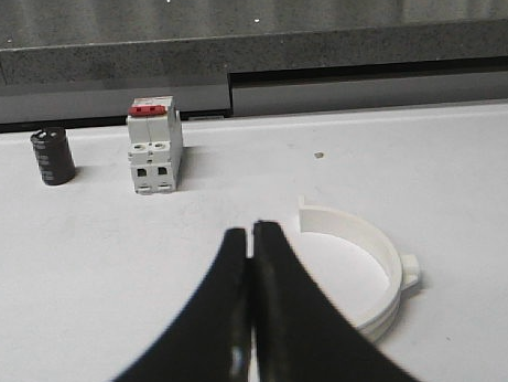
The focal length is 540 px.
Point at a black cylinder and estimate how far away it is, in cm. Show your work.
Pixel: (51, 148)
Edge pixels: (46, 129), (60, 183)
Apparent size = √((60 - 46)² + (183 - 129)²) = 56 px
Real size ≈ 5.1 cm
Depth = focal length × real size / apparent size = 540 × 5.1 / 56 = 49.2 cm
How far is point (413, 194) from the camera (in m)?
0.44
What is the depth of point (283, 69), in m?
0.55
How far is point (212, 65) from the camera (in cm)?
54.9
